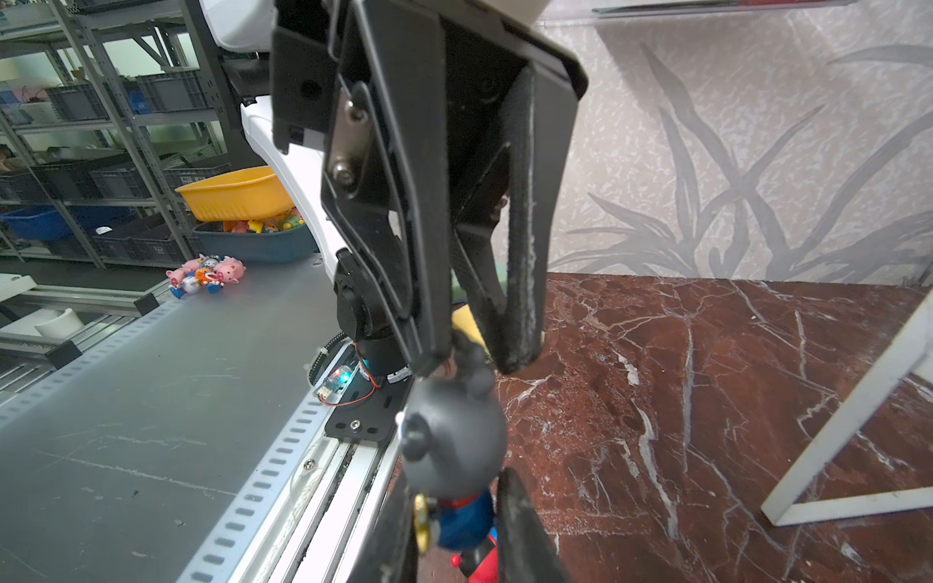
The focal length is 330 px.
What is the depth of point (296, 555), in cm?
25.6
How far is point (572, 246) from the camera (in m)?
0.62
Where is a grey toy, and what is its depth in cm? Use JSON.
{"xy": [452, 430], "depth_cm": 7.5}
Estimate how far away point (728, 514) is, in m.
0.26
